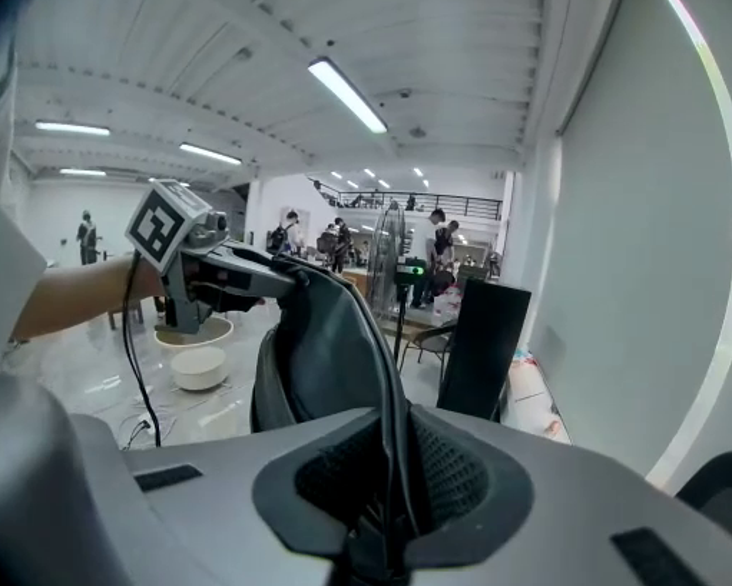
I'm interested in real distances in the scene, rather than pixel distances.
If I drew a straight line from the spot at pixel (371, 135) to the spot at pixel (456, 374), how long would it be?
roughly 359 cm

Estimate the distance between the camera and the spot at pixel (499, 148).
Roughly 253 cm.

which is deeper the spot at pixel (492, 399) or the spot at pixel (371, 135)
The spot at pixel (371, 135) is farther.

